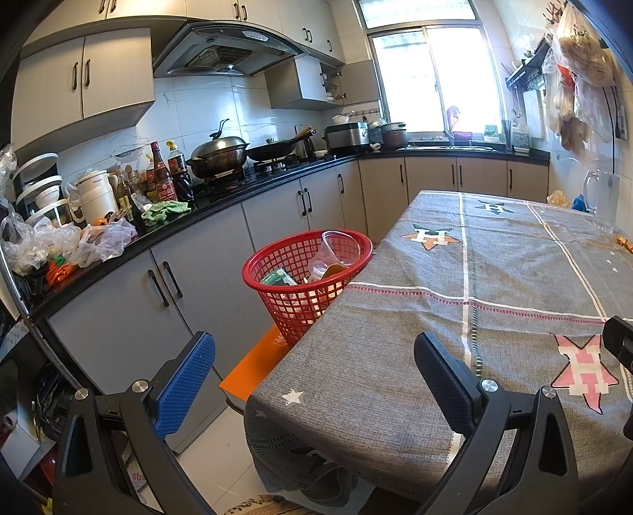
The point at x=276, y=266 and the point at x=295, y=329: which of them is farther from the lens?

The point at x=276, y=266

Relative to the camera, is the point at x=321, y=227 farther off than the point at x=120, y=343? True or false?

True

depth check: the point at x=452, y=292 beyond the point at x=405, y=248? True or false?

False

I want to know how far the point at x=270, y=415 is from the camera. Use cm.

16.6 centimetres

What is the Euclidean distance between the point at x=120, y=343 and the point at x=321, y=227 (cm)?

112.9 centimetres

